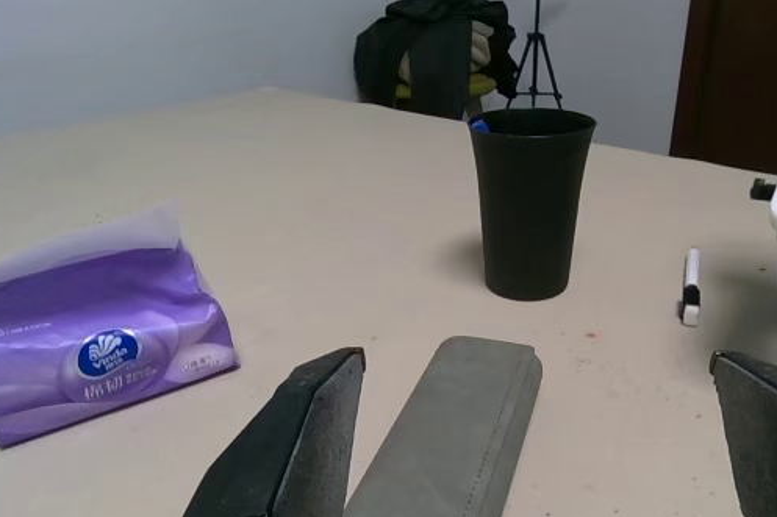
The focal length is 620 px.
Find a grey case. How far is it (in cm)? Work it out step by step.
Pixel: (424, 509)
Edges: (372, 462), (504, 501)
Span in pixels = √((504 − 372)² + (501 − 462)²) = 138 px
Real span ≈ 5.6 cm
Distance from the camera = focal length × real span ÷ span in pixels = 620 × 5.6 ÷ 138 = 25.2 cm
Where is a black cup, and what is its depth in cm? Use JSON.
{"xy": [532, 150], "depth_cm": 35.9}
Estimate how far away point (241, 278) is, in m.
0.454
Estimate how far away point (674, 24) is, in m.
2.048
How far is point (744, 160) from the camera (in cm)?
206.5
